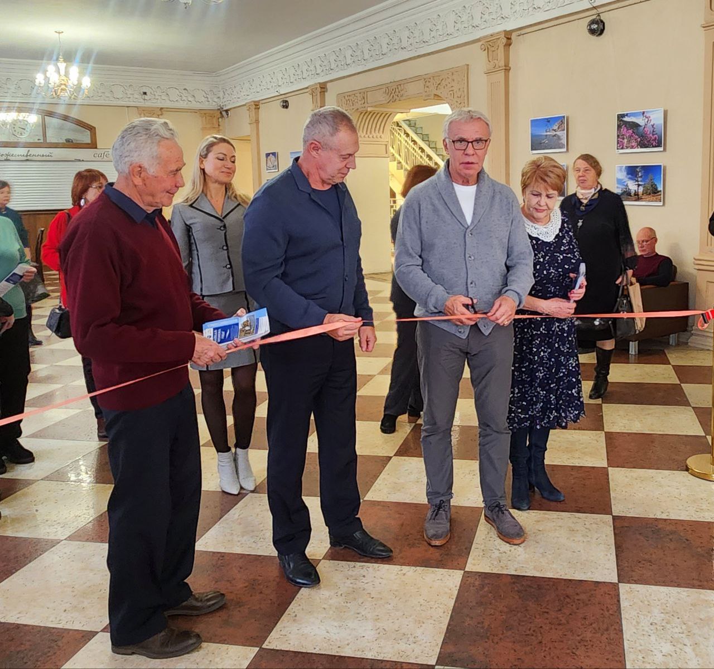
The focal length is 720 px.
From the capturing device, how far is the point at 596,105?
7.47m

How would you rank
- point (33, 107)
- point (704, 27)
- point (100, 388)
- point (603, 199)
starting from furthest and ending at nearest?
point (33, 107) → point (704, 27) → point (603, 199) → point (100, 388)

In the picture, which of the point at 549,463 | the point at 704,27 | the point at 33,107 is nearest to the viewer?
the point at 549,463

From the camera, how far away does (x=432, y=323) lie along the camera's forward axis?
9.48 feet

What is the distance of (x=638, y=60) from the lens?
696cm

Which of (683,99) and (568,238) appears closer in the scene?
(568,238)

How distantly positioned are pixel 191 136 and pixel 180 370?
587 inches

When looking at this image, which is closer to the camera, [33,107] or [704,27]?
[704,27]

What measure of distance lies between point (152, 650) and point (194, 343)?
3.15 feet

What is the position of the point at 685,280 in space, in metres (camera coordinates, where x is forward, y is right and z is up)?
(6.81, 3.10, 0.51)

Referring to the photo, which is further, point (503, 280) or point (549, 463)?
point (549, 463)

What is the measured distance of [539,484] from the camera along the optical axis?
11.0ft

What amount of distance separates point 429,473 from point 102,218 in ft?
5.56

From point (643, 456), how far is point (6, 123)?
14778 mm

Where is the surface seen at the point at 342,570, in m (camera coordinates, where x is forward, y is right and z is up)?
(2.75, -0.06, -0.90)

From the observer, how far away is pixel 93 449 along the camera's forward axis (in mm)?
4375

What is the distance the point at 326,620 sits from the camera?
240 centimetres

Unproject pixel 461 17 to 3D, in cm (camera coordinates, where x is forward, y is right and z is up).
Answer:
(909, 131, 400)

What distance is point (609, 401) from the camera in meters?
4.92

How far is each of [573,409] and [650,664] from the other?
1.27 m

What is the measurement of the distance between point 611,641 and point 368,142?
37.5ft

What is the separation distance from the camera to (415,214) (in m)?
2.83

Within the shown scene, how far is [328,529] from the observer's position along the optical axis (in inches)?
120
